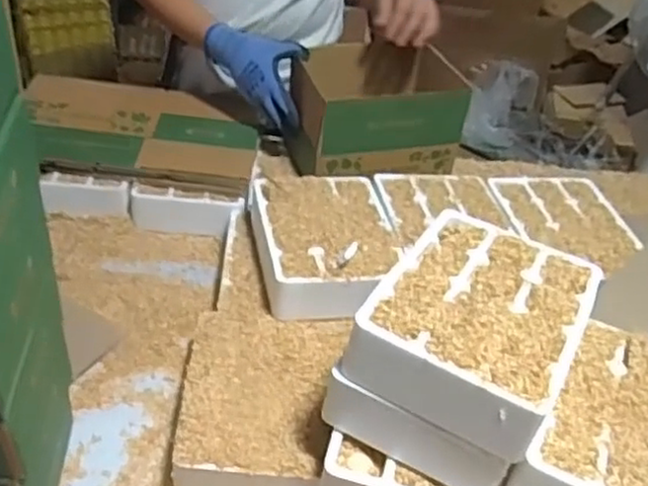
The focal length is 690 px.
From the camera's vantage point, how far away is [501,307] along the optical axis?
66.9 cm

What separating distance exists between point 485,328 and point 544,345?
5.4cm

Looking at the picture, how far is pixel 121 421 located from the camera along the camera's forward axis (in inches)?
33.11

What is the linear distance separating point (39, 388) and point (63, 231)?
1.753ft

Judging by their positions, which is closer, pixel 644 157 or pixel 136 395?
pixel 136 395

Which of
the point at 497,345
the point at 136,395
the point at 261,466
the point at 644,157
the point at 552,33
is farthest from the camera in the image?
the point at 644,157

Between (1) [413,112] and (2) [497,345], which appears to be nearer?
(2) [497,345]

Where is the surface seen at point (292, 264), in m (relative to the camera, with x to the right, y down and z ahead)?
(-0.041, 0.028, 0.906)

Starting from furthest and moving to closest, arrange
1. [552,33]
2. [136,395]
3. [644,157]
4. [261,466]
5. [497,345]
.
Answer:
[644,157] > [552,33] > [136,395] > [261,466] > [497,345]

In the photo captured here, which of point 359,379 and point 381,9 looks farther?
point 381,9

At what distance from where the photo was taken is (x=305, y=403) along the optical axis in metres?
0.81

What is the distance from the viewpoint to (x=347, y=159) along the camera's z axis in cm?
112.5

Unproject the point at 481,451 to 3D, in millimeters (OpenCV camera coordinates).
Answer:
(143, 190, 631)

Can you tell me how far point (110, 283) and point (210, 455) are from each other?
0.39m

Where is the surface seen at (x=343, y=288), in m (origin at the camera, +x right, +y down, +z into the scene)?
(0.024, 0.059, 0.893)

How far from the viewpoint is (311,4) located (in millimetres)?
1268

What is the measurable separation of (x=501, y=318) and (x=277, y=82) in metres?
0.64

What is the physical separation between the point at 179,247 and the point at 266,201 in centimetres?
19.5

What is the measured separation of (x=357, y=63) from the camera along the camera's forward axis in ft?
3.98

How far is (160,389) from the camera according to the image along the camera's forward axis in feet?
2.89

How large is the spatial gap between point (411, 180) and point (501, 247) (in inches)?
14.23

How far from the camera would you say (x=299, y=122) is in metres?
1.15

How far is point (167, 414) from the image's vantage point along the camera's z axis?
0.85 metres
